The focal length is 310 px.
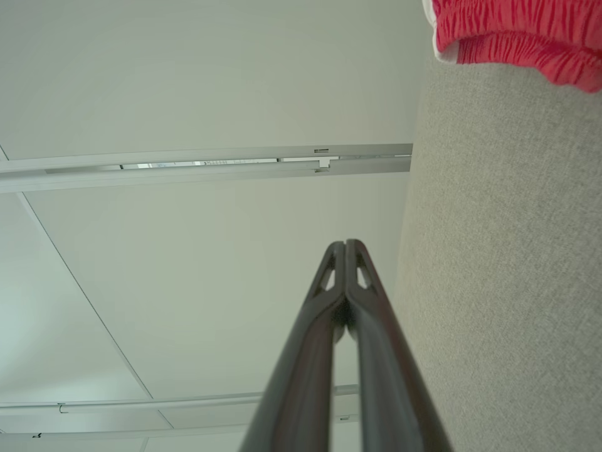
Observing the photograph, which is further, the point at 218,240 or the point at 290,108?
the point at 218,240

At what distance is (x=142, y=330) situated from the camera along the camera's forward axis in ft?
3.507

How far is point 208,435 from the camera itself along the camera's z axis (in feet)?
4.619

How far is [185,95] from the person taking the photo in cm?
69.5

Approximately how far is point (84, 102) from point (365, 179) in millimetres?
655

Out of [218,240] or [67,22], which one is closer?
[67,22]

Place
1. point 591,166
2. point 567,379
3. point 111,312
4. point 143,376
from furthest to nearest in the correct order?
1. point 143,376
2. point 111,312
3. point 567,379
4. point 591,166

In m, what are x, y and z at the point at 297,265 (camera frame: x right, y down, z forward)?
(-0.007, 0.117, 0.926)

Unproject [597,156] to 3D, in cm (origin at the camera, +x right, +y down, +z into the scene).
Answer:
(13.2, -3.1, 12.2)

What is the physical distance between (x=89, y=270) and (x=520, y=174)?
1067 millimetres

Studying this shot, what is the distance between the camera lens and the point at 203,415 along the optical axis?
1347mm

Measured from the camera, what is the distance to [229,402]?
1303mm

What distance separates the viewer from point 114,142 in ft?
2.496

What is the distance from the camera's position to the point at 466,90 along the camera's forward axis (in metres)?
0.235

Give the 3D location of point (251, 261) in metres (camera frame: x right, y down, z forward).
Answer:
(-0.138, 0.103, 0.916)

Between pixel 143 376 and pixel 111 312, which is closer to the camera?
pixel 111 312

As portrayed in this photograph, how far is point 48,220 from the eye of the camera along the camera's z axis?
2.786 feet

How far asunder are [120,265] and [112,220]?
151mm

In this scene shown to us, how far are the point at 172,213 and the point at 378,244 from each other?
56.4 centimetres

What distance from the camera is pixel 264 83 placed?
2.206 feet

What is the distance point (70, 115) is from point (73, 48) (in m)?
0.143

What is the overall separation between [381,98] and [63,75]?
67.8 cm

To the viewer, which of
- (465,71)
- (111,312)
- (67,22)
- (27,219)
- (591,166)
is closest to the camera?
(591,166)
